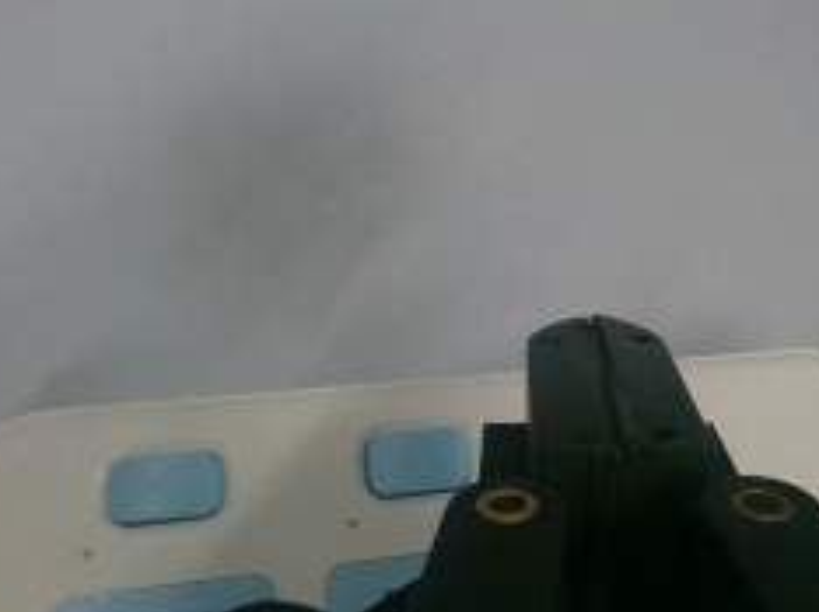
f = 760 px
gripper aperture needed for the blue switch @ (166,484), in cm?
1.2 cm
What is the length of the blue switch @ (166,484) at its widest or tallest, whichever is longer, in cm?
1.9 cm
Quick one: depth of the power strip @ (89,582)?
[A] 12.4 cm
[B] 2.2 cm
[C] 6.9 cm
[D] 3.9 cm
A
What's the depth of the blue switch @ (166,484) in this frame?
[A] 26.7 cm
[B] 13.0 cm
B
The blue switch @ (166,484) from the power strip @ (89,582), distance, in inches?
0.7 in
